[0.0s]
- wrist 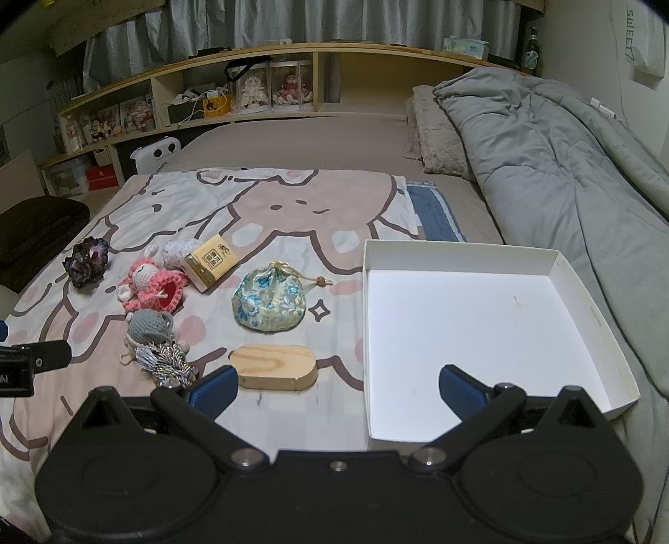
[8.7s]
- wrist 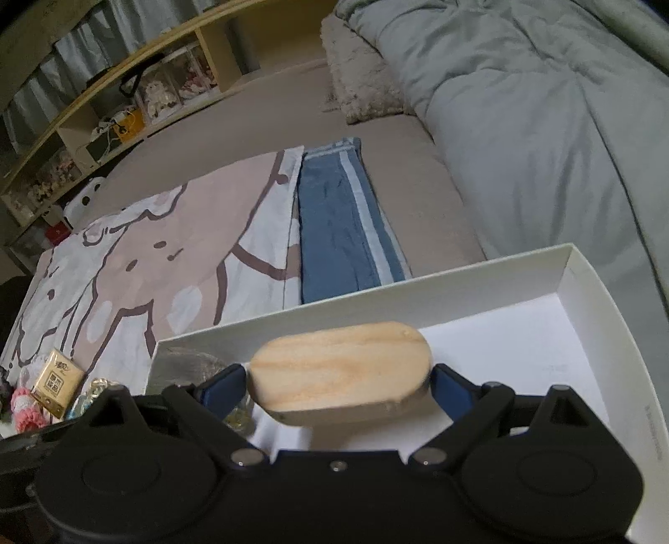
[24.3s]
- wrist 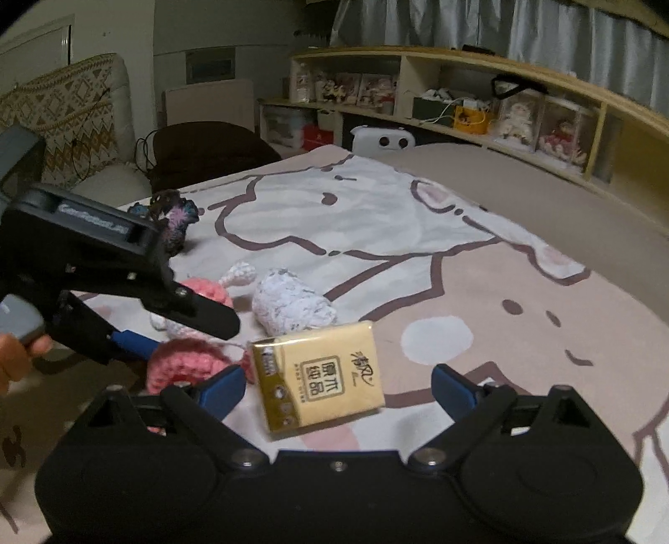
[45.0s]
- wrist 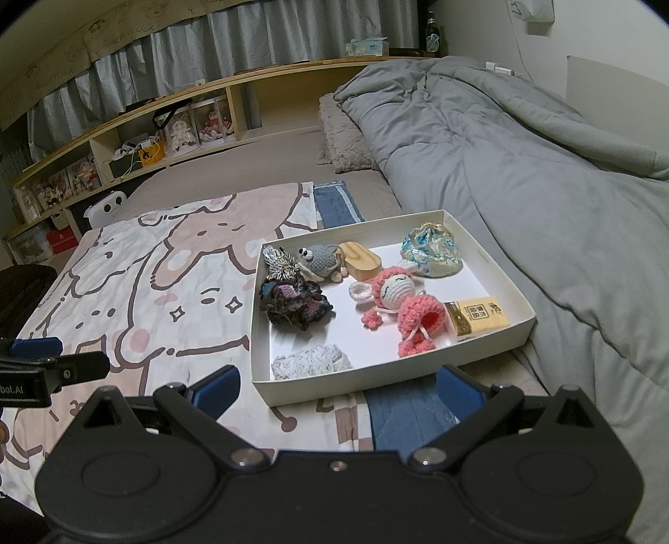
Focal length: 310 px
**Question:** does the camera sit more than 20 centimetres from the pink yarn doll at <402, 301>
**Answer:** Yes

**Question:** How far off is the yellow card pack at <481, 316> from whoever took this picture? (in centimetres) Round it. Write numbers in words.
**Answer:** Thirty-four centimetres

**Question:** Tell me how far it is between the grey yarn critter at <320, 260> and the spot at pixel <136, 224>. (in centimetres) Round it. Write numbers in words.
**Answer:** Sixty centimetres

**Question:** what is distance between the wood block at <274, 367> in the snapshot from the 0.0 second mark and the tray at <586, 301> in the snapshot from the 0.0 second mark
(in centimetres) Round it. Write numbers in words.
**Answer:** Forty-one centimetres

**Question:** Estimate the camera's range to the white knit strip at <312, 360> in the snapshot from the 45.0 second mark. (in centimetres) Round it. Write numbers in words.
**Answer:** Thirty-one centimetres

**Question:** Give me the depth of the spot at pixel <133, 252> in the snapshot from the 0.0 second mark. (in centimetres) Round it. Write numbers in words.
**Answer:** Forty-six centimetres

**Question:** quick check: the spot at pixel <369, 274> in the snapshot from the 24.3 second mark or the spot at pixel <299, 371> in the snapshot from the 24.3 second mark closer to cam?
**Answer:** The spot at pixel <299, 371> in the snapshot from the 24.3 second mark

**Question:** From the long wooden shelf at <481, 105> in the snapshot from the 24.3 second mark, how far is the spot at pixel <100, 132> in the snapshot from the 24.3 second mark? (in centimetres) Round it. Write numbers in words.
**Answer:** One hundred fifty-three centimetres

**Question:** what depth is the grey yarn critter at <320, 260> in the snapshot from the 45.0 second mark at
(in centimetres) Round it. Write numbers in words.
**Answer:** Forty-three centimetres

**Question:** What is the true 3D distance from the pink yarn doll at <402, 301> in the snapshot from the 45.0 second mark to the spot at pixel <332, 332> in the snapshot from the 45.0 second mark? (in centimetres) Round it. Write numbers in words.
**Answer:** Nine centimetres

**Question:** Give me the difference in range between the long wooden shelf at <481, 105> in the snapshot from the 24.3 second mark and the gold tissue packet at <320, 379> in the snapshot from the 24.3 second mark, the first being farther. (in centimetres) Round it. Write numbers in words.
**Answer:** Sixty-eight centimetres

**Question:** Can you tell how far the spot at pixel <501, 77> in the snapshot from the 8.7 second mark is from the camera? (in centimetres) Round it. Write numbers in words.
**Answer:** Twenty-six centimetres

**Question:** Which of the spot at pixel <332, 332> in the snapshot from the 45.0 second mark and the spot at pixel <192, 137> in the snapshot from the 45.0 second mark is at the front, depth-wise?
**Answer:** The spot at pixel <332, 332> in the snapshot from the 45.0 second mark

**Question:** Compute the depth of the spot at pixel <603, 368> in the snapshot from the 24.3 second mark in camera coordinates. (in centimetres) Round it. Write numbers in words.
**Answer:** Twenty centimetres

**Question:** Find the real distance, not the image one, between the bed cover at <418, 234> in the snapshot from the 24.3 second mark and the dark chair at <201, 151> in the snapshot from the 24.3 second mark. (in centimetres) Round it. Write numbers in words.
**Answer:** Ninety-four centimetres

